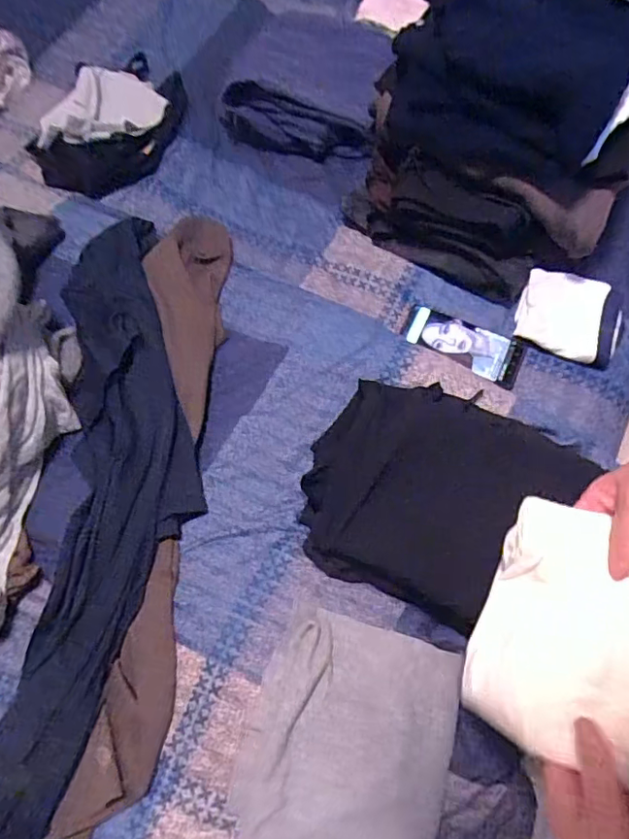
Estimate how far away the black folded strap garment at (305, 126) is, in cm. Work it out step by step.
Opposite edges: (220, 100), (371, 150)
True span: about 25.5 cm
Span in the image = sqrt((371 - 220)^2 + (150 - 100)^2) = 159 px
Focal length: about 570 px
Depth = focal length * true span / span in the image = 570 * 25.5 / 159 = 91.4 cm
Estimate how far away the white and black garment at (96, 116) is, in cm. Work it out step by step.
Opposite edges: (143, 53), (66, 191)
True span: about 26.1 cm
Span in the image = sqrt((143 - 66)^2 + (191 - 53)^2) = 158 px
Depth = focal length * true span / span in the image = 570 * 26.1 / 158 = 94.2 cm
